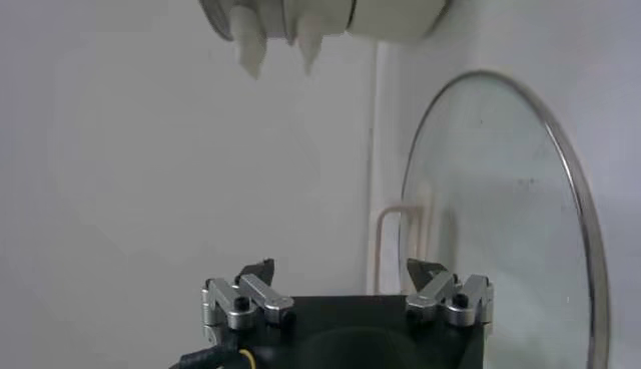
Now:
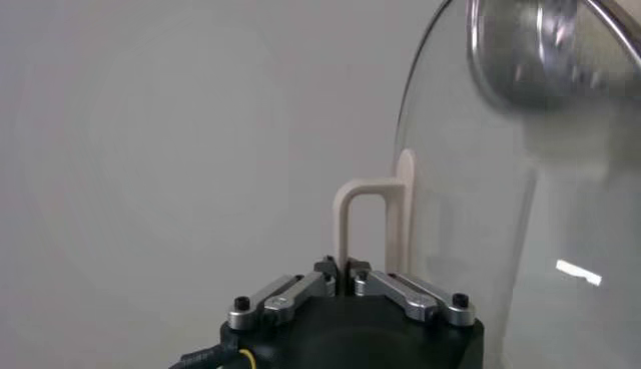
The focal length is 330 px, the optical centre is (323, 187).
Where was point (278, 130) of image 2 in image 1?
[153, 109]
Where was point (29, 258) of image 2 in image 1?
out of view
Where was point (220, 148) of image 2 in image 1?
[105, 126]
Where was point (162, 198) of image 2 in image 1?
[57, 172]
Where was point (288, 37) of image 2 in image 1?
[155, 32]
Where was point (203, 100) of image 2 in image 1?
[88, 86]
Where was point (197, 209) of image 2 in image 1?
[89, 180]
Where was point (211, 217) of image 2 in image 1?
[102, 186]
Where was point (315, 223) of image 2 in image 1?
[192, 187]
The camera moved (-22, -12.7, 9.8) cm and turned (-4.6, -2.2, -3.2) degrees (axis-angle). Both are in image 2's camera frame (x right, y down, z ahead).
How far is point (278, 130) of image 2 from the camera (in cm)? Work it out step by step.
Same point in image 1: (153, 109)
Lens distortion: small
Without the rotation = (153, 109) rotated by (4.6, 2.2, 3.2) degrees = (170, 73)
Parallax in x = 170 − 278 = -108 px
Pixels from centre = 170 − 323 = -153 px
Depth = (focal length × move right − pixels from centre × move ahead) ÷ parallax = (330 × (-22) − (-153) × 9.8) ÷ (-108) = (-7260 − (-1499.4)) ÷ (-108) = -5760.6 ÷ (-108) = 53.3 cm
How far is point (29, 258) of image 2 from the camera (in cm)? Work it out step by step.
Same point in image 1: out of view, so can't triangulate
Estimated depth ≈ 57.5 cm
